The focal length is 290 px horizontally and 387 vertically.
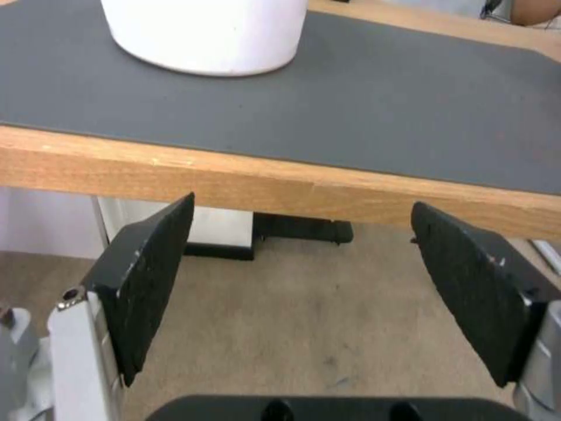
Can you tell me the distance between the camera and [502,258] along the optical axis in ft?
0.28

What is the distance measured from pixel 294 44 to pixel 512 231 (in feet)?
0.69

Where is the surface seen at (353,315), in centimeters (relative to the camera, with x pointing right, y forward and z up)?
(27.2, 104.3, -28.4)

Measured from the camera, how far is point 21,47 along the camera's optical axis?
22.5 cm

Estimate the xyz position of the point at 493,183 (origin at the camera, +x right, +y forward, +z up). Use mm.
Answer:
(148, 193, 15)

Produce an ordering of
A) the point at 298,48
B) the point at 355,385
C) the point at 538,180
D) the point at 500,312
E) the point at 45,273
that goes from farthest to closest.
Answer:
the point at 45,273 > the point at 355,385 > the point at 298,48 > the point at 538,180 > the point at 500,312

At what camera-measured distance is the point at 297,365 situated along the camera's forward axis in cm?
89.4

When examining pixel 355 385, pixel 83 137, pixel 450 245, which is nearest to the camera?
pixel 450 245

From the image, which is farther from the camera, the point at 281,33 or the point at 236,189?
the point at 281,33

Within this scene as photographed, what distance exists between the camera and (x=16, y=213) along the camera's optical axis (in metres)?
1.03

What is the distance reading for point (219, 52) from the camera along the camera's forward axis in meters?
0.22

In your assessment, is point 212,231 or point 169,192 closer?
point 169,192

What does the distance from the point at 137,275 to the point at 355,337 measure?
1005mm

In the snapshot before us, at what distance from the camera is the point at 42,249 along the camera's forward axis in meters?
1.10

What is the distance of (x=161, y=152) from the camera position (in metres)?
0.17

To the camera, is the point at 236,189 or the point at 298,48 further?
the point at 298,48

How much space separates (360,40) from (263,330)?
0.76 m

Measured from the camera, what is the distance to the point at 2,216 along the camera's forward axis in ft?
3.38

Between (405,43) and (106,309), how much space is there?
45.8cm

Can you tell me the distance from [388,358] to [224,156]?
965mm

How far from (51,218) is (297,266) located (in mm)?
939

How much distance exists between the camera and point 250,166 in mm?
168

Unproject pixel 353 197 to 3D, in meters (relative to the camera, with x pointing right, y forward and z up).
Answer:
(0.046, 0.176, 0.007)
